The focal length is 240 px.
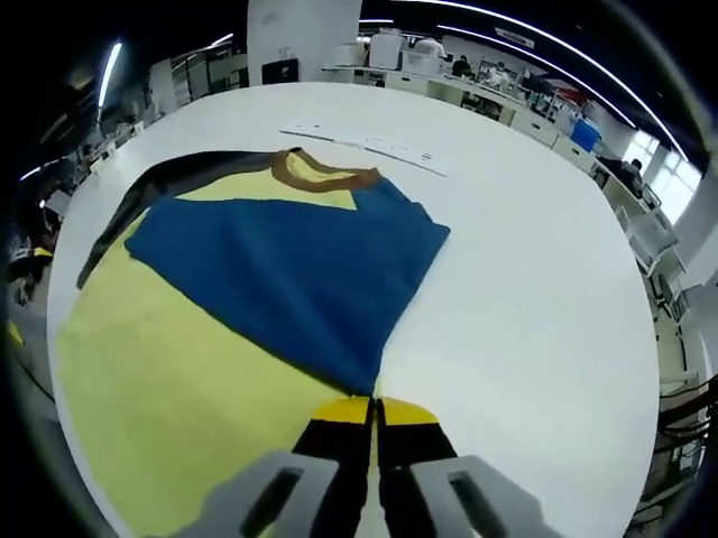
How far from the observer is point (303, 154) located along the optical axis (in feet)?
0.851

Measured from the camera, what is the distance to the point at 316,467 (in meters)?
0.051

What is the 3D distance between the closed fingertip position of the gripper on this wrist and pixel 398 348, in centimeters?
2.3

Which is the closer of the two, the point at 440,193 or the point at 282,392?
the point at 282,392

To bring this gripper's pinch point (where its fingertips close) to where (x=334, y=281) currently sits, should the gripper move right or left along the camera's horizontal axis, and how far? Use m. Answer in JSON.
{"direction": "left", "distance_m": 0.035}

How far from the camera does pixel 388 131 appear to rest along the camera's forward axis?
338 millimetres

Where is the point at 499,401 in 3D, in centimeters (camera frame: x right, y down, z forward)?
(8.2, 7.3, 12.2)

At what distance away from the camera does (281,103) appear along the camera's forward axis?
1.540 feet

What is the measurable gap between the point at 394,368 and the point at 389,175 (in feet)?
0.692

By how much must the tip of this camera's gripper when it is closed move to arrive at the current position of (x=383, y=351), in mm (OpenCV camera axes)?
(-4, -17, 10)

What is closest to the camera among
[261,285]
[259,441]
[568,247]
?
[259,441]

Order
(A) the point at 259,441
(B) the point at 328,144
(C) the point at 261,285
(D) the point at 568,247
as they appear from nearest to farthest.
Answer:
(A) the point at 259,441 → (C) the point at 261,285 → (D) the point at 568,247 → (B) the point at 328,144

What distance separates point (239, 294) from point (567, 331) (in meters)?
0.265

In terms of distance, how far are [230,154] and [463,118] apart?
58.5 centimetres

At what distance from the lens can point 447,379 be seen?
130 mm

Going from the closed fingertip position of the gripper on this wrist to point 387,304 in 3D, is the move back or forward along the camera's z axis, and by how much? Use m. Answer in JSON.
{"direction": "forward", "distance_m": 0.019}

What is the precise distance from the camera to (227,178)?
0.750 ft

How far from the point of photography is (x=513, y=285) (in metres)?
0.175

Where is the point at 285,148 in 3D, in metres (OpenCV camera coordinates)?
(-0.123, -0.201, 0.282)

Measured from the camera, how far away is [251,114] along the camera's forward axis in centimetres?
41.2

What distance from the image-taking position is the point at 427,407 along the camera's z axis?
0.120 metres

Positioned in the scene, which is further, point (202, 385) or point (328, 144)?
point (328, 144)

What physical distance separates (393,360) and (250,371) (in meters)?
0.085

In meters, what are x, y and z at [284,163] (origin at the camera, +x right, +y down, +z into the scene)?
(-0.105, -0.151, 0.244)

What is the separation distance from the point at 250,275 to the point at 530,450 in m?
0.226

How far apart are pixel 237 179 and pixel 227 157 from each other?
0.270 feet

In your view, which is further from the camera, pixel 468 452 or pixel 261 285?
pixel 261 285
